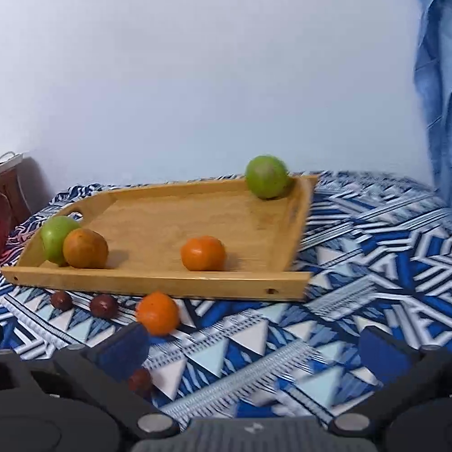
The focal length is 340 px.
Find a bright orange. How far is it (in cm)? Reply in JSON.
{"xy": [157, 310], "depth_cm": 25.0}
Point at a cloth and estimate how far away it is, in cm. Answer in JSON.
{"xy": [388, 257], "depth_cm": 32.7}
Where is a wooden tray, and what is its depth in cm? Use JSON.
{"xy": [144, 224], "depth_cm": 43.7}
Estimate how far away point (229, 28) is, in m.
0.53
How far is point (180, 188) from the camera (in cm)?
51.2
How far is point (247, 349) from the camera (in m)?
0.24
